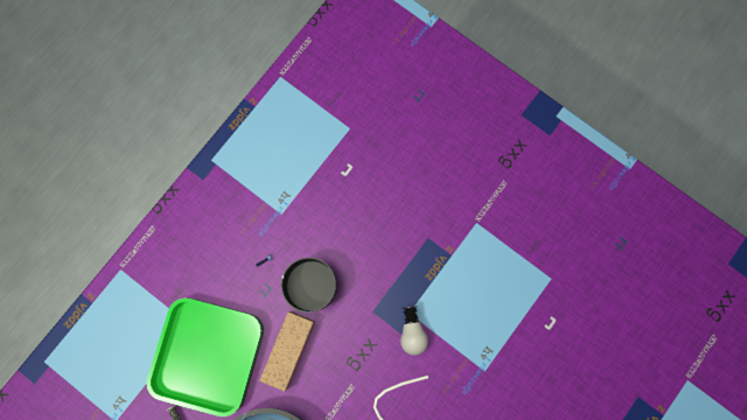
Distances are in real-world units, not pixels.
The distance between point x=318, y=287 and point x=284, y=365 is 0.09 metres.
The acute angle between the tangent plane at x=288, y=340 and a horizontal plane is 0°.
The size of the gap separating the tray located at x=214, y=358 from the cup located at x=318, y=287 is 0.04 metres.
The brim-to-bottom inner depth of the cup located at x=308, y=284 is 0.04 metres.
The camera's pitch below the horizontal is 81°.
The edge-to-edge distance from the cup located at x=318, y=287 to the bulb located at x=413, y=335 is 0.07 metres.
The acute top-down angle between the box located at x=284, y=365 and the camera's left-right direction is 68°.
